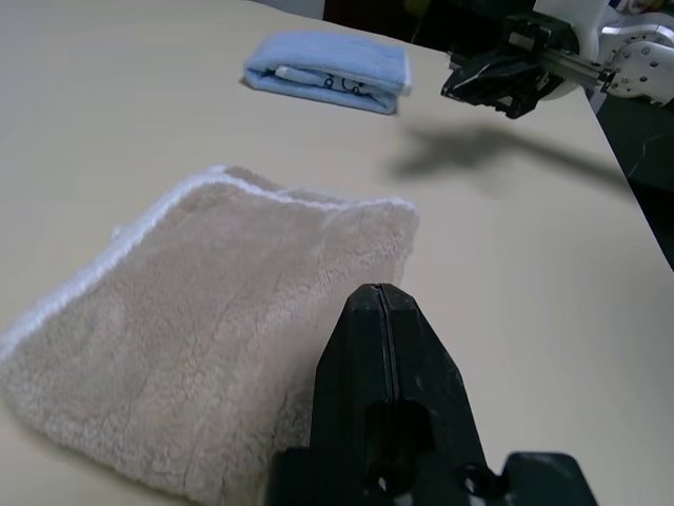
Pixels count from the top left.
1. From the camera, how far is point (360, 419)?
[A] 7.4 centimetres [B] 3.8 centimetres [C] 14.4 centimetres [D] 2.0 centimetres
A
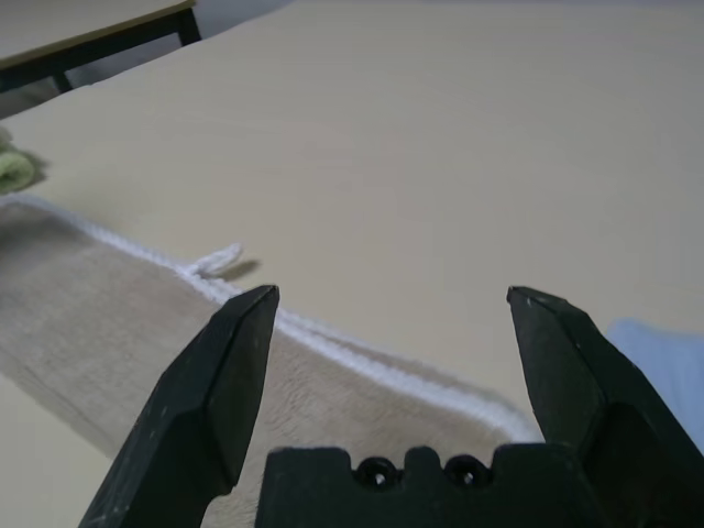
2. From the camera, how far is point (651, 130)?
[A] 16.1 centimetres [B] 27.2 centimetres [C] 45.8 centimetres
C
